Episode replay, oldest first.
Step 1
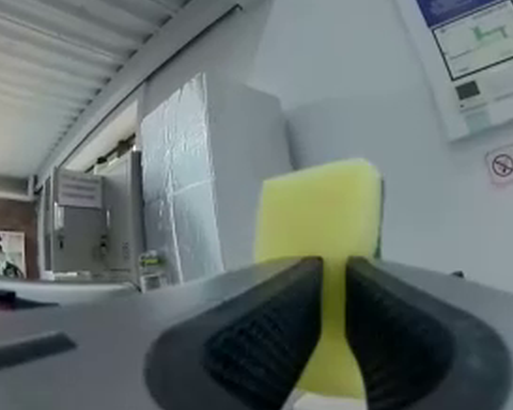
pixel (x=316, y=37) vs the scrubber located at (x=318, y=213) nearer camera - the scrubber located at (x=318, y=213)
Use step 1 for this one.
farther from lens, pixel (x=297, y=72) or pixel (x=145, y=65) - pixel (x=145, y=65)
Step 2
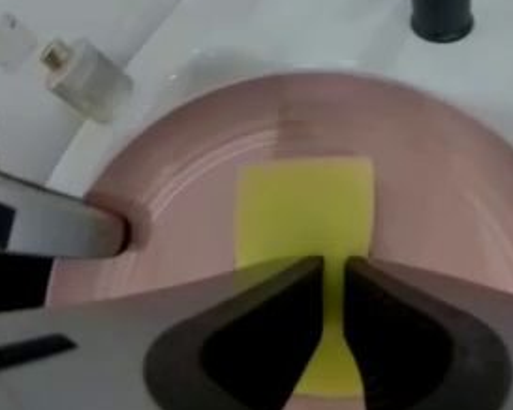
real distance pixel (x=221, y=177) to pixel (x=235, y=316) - 8 cm
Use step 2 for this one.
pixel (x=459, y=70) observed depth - 13 cm
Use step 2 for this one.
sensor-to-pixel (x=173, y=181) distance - 16 cm
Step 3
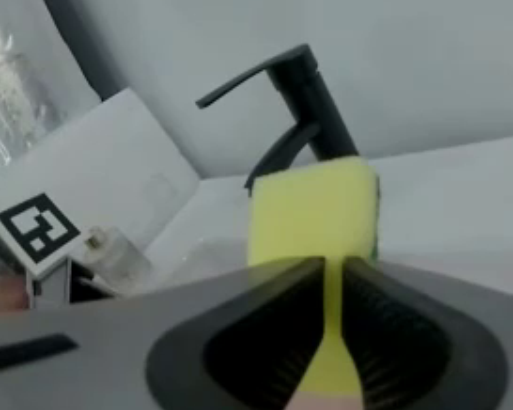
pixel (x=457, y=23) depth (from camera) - 18 cm
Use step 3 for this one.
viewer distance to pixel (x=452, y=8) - 17 cm
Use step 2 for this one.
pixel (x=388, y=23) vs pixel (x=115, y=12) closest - pixel (x=388, y=23)
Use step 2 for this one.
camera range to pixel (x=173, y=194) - 16 cm
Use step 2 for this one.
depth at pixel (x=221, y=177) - 15 cm
